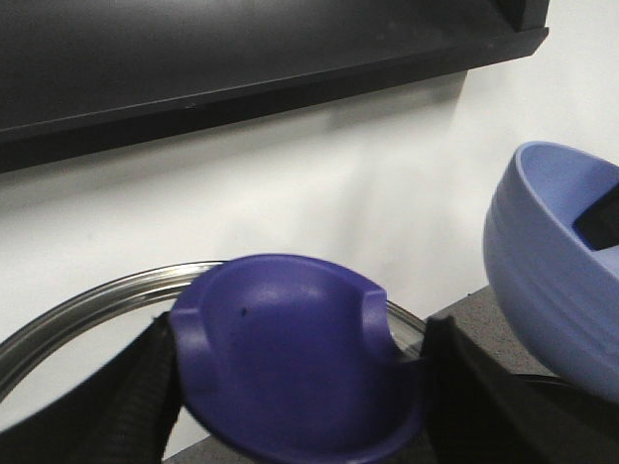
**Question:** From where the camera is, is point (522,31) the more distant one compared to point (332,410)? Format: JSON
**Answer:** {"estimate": true}

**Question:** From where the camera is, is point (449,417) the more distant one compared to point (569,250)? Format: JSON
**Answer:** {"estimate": false}

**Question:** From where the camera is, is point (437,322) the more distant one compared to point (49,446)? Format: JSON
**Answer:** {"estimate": true}

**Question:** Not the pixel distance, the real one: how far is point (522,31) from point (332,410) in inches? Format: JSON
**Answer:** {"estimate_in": 15}

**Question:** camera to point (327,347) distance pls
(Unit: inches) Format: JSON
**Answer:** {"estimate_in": 5}

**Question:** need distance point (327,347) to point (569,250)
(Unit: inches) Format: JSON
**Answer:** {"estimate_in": 5}

